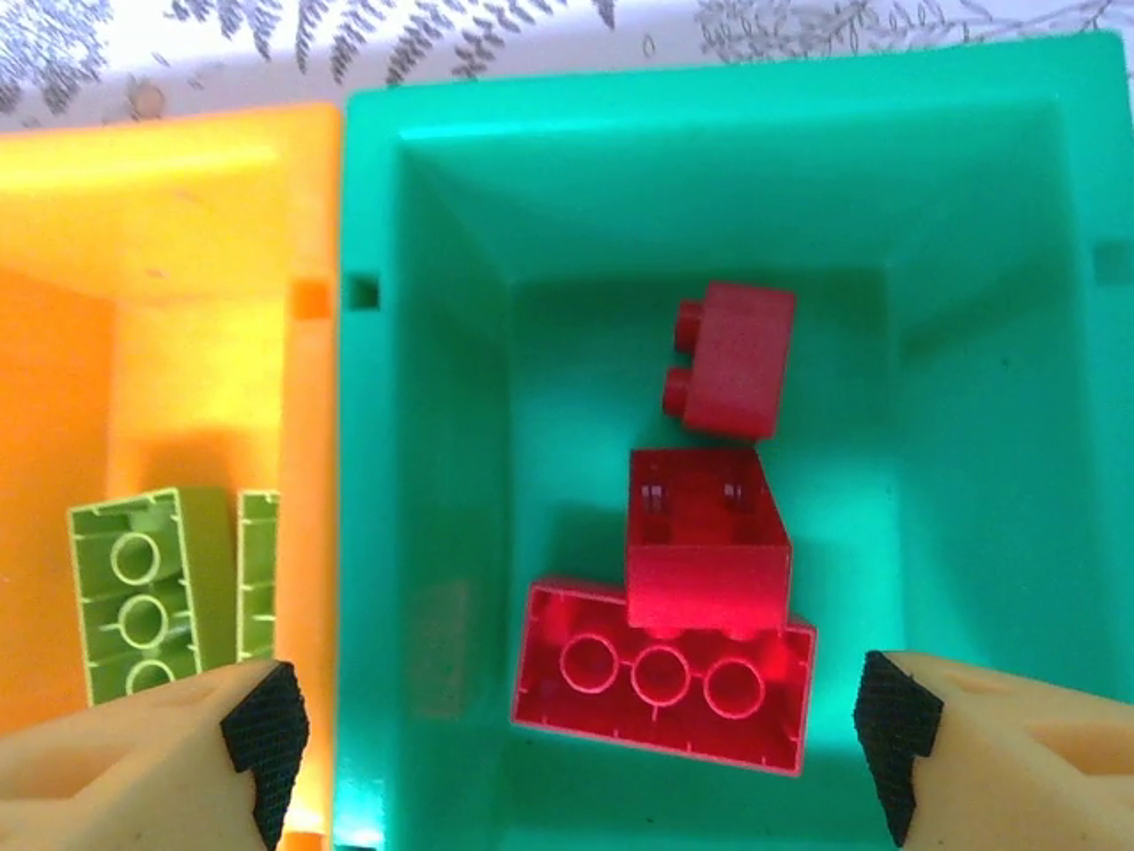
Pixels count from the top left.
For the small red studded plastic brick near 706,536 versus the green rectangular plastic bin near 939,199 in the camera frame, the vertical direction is down.
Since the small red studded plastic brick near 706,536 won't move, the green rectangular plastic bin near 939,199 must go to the left in the image to meet it.
